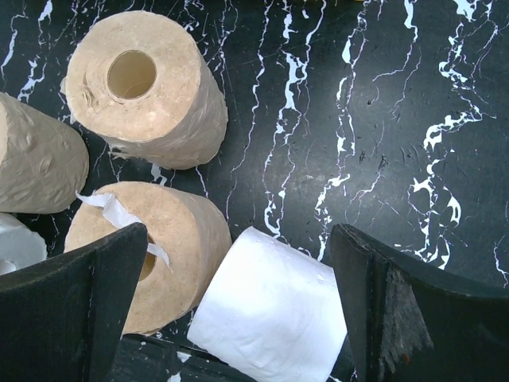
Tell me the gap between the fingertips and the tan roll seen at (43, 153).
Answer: approx. 23.8 cm
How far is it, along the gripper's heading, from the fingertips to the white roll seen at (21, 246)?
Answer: approx. 7.8 cm
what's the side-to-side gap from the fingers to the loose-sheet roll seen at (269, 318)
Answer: right: 1.8 cm
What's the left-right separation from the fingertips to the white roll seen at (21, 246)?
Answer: left: 22.3 cm
